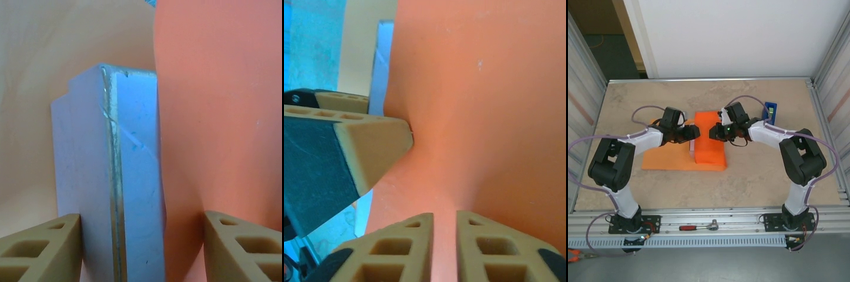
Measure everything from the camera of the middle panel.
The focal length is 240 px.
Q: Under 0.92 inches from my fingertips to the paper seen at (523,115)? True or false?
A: False
